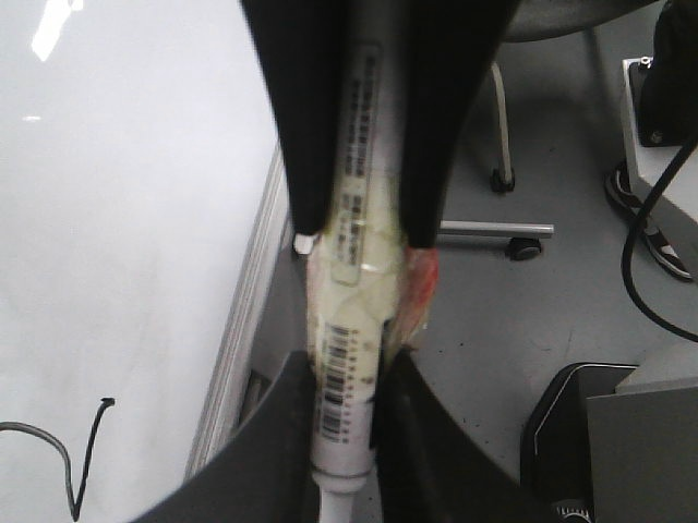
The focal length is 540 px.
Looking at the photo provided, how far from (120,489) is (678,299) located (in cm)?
113.3

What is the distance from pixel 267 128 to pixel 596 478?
713 mm

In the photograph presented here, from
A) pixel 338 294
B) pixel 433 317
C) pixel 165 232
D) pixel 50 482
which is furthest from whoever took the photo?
pixel 433 317

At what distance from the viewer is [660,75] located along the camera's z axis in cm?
37.2

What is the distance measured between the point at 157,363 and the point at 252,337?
5.1 centimetres

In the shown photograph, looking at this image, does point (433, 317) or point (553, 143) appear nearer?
point (433, 317)

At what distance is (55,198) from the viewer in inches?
9.51

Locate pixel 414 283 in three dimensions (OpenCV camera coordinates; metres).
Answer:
(0.013, 0.009, 0.109)

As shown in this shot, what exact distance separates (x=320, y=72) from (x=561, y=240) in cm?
118.1

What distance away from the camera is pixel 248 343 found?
0.946 ft

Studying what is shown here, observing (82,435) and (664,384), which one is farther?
(664,384)

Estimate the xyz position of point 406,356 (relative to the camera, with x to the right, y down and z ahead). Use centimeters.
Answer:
(1.2, 2.4, 11.1)

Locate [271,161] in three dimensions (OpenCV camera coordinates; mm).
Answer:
(-49, -48, 332)

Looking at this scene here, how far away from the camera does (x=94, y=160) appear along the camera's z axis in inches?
10.10

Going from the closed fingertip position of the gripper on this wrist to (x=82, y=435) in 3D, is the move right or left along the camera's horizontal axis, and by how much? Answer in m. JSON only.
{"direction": "left", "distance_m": 0.114}

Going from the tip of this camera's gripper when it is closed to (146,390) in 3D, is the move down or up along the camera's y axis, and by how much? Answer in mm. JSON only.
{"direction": "down", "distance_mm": 38}

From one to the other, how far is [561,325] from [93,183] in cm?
101.7

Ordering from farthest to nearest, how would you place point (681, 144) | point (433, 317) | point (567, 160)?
point (567, 160)
point (433, 317)
point (681, 144)

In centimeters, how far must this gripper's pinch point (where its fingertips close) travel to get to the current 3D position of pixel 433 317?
105.3

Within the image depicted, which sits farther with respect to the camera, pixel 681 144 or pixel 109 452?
pixel 681 144

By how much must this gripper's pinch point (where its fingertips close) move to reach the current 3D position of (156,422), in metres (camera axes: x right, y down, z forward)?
(-0.090, 0.053, 0.138)

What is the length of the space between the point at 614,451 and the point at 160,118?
0.710 meters

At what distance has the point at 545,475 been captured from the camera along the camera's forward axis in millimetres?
846

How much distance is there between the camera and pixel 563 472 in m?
0.831

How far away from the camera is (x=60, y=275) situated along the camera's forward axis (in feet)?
0.781

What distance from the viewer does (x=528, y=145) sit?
1295 mm

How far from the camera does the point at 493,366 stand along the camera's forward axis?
3.521 ft
